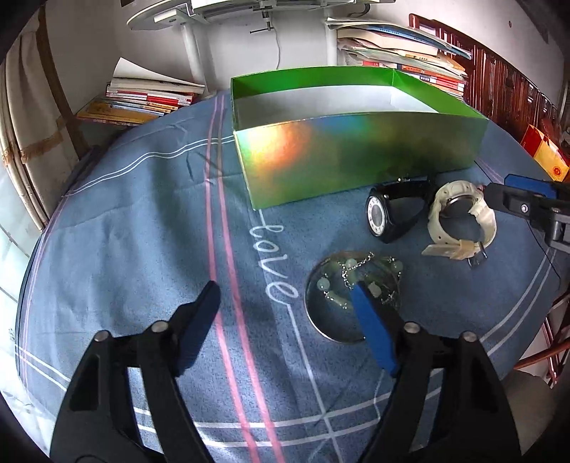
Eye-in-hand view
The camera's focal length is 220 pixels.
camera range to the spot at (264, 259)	6.0 inches
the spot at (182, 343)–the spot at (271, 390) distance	2.5 inches
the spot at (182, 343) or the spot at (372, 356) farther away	the spot at (372, 356)
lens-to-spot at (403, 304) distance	4.7 inches
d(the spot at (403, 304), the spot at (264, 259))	4.0 inches
